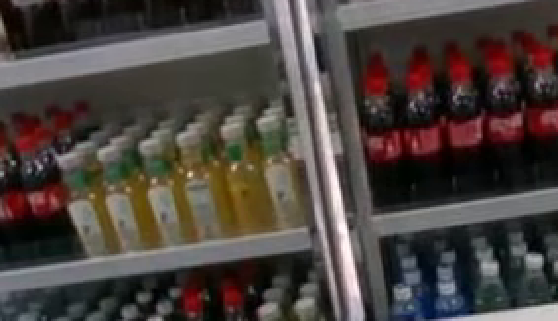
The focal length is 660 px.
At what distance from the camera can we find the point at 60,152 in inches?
50.56

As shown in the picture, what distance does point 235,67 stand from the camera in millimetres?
1484

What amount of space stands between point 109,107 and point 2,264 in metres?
0.41

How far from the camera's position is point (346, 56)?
1079 mm

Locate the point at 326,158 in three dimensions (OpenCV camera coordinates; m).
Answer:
(0.075, -0.003, 1.009)

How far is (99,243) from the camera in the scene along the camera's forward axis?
1253mm

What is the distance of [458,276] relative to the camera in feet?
3.92

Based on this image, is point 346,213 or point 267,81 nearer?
point 346,213

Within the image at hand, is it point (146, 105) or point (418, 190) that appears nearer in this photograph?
point (418, 190)

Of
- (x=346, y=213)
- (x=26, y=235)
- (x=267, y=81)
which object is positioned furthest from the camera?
(x=267, y=81)

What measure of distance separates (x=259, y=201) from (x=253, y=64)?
0.41m

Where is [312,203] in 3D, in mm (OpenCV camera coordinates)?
(55, 68, 1033)

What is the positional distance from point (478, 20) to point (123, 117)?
78.2 cm

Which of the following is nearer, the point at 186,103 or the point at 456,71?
the point at 456,71

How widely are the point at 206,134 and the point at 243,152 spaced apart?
0.08 metres

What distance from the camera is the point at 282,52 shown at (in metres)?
0.99

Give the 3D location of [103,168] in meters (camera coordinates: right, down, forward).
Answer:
(-0.299, 0.017, 1.229)

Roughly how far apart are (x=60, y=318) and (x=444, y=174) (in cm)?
83.4

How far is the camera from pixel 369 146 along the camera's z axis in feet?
3.64

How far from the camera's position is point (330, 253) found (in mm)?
1035

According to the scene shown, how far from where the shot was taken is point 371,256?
3.716 feet

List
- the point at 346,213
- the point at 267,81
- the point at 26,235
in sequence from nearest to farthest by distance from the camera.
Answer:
the point at 346,213, the point at 26,235, the point at 267,81

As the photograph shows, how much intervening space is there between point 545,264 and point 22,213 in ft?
3.15
